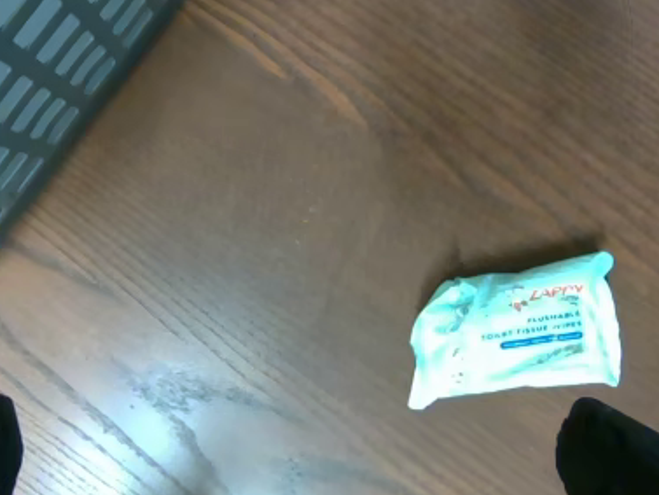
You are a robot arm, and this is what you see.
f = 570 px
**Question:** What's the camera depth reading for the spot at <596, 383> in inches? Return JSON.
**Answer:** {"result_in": 14.7}

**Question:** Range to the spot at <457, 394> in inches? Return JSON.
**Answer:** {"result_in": 13.4}

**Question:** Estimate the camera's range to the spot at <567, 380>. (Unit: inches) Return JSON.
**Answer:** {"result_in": 13.3}

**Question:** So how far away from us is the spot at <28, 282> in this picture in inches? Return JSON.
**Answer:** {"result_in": 14.4}

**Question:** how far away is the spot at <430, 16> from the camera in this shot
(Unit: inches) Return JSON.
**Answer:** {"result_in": 14.8}

